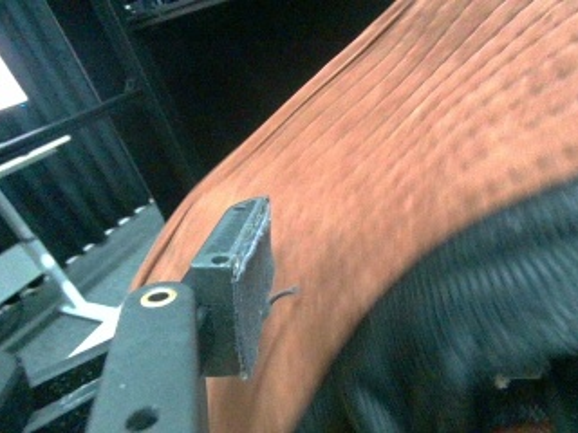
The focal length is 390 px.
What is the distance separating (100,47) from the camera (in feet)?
4.743

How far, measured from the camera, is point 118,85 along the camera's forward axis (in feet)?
4.871

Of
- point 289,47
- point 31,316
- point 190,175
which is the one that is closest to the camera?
point 289,47

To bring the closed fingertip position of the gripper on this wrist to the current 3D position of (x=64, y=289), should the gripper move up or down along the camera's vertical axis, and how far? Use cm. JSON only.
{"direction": "down", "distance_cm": 30.0}

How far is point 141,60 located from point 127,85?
131mm

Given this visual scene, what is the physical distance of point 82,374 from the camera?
0.077 meters

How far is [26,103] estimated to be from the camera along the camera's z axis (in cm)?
166.2

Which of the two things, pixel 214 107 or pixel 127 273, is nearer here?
pixel 214 107

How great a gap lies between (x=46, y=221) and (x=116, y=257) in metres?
0.405

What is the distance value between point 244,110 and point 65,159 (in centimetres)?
138.1

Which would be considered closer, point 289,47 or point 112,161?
point 289,47

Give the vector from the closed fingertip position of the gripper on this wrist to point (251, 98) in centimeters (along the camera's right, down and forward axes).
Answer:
(-14.4, -41.4, 125.2)

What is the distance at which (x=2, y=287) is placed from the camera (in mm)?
1637

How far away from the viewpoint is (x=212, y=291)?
8.7 cm

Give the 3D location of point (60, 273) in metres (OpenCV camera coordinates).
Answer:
(-0.946, 0.237, 1.714)

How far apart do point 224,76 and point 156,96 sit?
0.867 ft

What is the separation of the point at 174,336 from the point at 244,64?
1363mm

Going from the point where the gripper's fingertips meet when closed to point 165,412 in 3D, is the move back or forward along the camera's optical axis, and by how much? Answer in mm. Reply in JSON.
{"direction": "back", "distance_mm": 58}

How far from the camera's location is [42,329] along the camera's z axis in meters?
1.788

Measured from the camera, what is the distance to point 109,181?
2.472 metres

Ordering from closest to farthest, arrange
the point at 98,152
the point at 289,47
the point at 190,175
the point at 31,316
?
the point at 289,47
the point at 190,175
the point at 31,316
the point at 98,152

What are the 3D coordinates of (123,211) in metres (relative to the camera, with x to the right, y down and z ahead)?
(-1.024, -0.028, 2.543)

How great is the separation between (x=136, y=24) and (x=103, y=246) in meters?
1.370

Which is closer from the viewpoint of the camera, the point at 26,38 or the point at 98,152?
the point at 26,38

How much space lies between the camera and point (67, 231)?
2.255m

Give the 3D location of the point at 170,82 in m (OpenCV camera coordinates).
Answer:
(-0.446, -0.513, 1.535)

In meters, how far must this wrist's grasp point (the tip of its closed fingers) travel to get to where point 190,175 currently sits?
1.523
